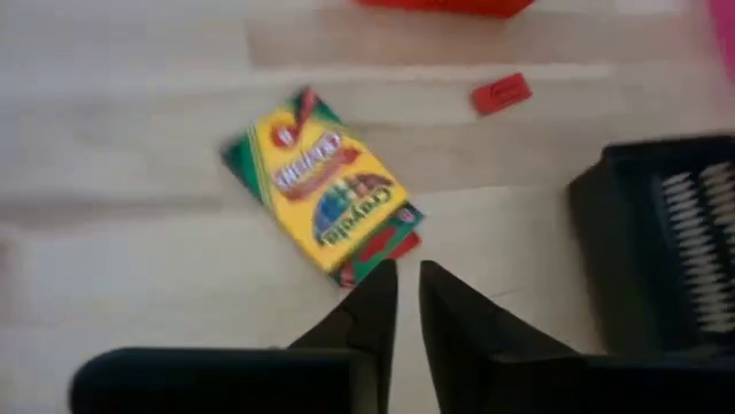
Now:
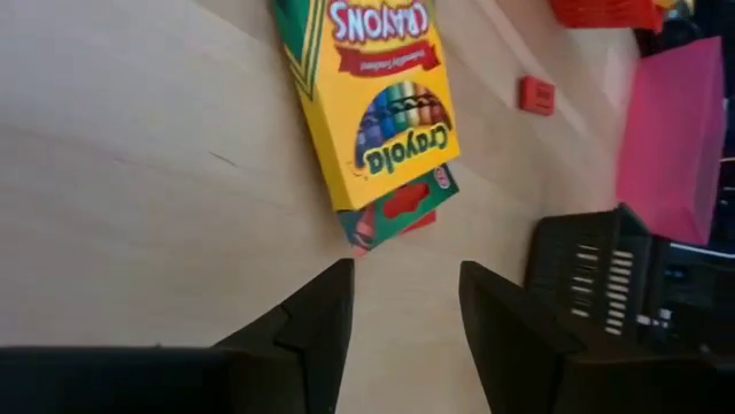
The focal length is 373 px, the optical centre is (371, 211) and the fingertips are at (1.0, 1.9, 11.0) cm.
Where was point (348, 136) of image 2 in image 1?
[306, 233]
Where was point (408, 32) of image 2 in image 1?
[326, 153]
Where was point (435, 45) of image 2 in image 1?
[352, 144]
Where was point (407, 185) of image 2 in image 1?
[375, 235]
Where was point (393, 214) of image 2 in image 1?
[367, 258]
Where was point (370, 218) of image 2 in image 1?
[348, 268]
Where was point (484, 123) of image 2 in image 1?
[446, 150]
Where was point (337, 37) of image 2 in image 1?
[280, 189]
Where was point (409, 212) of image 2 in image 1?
[379, 251]
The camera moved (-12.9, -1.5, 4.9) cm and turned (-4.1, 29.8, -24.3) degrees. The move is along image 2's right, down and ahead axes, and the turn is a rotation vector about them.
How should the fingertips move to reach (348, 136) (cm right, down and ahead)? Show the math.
In image 1: (306, 233)
Lens distortion: small
Without the rotation = (306, 233) rotated by (4.1, -29.8, 24.3) degrees = (70, 123)
Parallax in x = 70 − 348 = -278 px
Pixels from centre = 70 − 371 = -301 px
Depth = (focal length × move right − pixels from centre × move ahead) ÷ parallax = (373 × (-12.9) − (-301) × 4.9) ÷ (-278) = (-4811.7 − (-1474.9)) ÷ (-278) = -3336.8 ÷ (-278) = 12.0 cm
Right of the camera = (x − centre x) × depth ÷ focal length = (348 − 371) × 12.0 ÷ 373 = -0.7 cm
Down from the camera = (y − centre y) × depth ÷ focal length = (136 − 211) × 12.0 ÷ 373 = -2.4 cm
From the fingertips = (right, down, depth) − fingertips = (-0.7, -2.4, 12.0) − (1.0, 1.9, 11.0) = (-1.7, -4.3, 1.0) cm
If I closed now, would that point be between the fingertips? no
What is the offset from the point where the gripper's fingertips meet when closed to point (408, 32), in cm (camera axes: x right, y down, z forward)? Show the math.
In image 1: (326, 153)
Lens distortion: small
Without the rotation = (326, 153) rotated by (4.1, -29.8, 24.3) degrees = (143, 46)
Parallax in x = 143 − 408 = -265 px
Pixels from centre = 143 − 371 = -228 px
Depth = (focal length × move right − pixels from centre × move ahead) ÷ parallax = (373 × (-12.9) − (-228) × 4.9) ÷ (-265) = (-4811.7 − (-1117.2)) ÷ (-265) = -3694.5 ÷ (-265) = 13.9 cm
Right of the camera = (x − centre x) × depth ÷ focal length = (408 − 371) × 13.9 ÷ 373 = 1.4 cm
Down from the camera = (y − centre y) × depth ÷ focal length = (32 − 211) × 13.9 ÷ 373 = -6.7 cm
From the fingertips = (right, down, depth) − fingertips = (1.4, -6.7, 13.9) − (1.0, 1.9, 11.0) = (0.4, -8.6, 2.9) cm
If I closed now, would that point be between the fingertips? no
